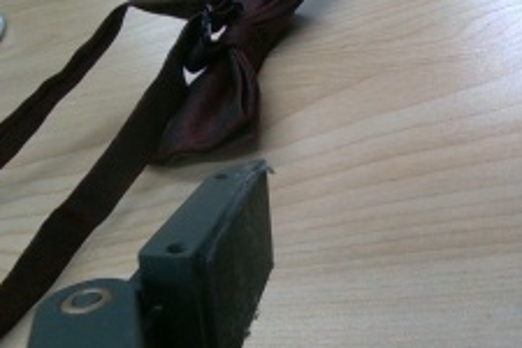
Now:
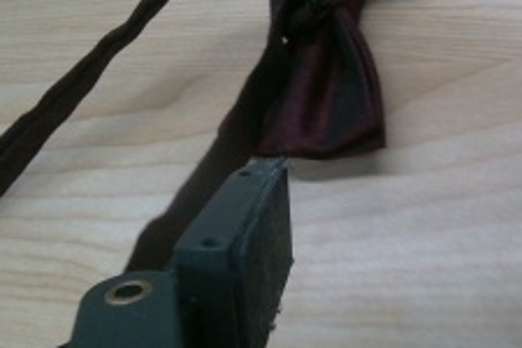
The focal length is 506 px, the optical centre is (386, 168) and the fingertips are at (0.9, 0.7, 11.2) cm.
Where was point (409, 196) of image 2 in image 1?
[278, 180]
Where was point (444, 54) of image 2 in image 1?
[322, 79]
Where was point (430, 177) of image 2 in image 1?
[297, 165]
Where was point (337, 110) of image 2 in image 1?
[221, 117]
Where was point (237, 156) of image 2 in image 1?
[138, 161]
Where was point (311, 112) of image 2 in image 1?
[201, 121]
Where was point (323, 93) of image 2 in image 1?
[216, 109]
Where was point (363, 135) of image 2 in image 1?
[236, 131]
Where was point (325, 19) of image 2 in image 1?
[219, 54]
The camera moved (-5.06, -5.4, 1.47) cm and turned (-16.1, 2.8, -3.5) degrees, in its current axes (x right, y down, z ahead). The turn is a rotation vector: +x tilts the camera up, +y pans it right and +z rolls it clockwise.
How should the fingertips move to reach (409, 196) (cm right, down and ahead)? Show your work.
Same point in image 1: (278, 180)
Lens distortion: small
With the camera's turn undone = (278, 180) rotated by (16.1, -2.8, 3.5) degrees = (251, 26)
Parallax in y = 26 - 196 = -170 px
Pixels from centre = 26 - 168 = -142 px
Depth = (focal length * move down - pixels from centre * move ahead) / parallax = (506 * (-5.4) - (-142) * 1.47) / (-170) = (-2732.4 - (-208.74)) / (-170) = -2523.66 / (-170) = 14.8 cm
Right of the camera = (x - centre x) * depth / focal length = (409 - 386) * 14.8 / 506 = 0.7 cm
Down from the camera = (y - centre y) * depth / focal length = (196 - 168) * 14.8 / 506 = 0.8 cm
Offset = (right, down, depth) - fingertips = (0.7, 0.8, 14.8) - (0.9, 0.7, 11.2) = (-0.2, 0.1, 3.6) cm
If I closed now, would that point be between the fingertips? no
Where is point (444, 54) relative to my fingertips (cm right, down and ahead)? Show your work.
Same point in image 1: (322, 79)
Lens distortion: small
With the camera's turn undone = (322, 79) rotated by (16.1, -2.8, 3.5) degrees = (300, -86)
Parallax in x = 300 - 444 = -144 px
Pixels from centre = 300 - 386 = -86 px
Depth = (focal length * move right - pixels from centre * move ahead) / parallax = (506 * (-5.06) - (-86) * 1.47) / (-144) = (-2560.36 - (-126.42)) / (-144) = -2433.94 / (-144) = 16.9 cm
Right of the camera = (x - centre x) * depth / focal length = (444 - 386) * 16.9 / 506 = 1.9 cm
Down from the camera = (y - centre y) * depth / focal length = (54 - 168) * 16.9 / 506 = -3.8 cm
Offset = (right, down, depth) - fingertips = (1.9, -3.8, 16.9) - (0.9, 0.7, 11.2) = (1.0, -4.5, 5.7) cm
If I closed now, would that point be between the fingertips? no
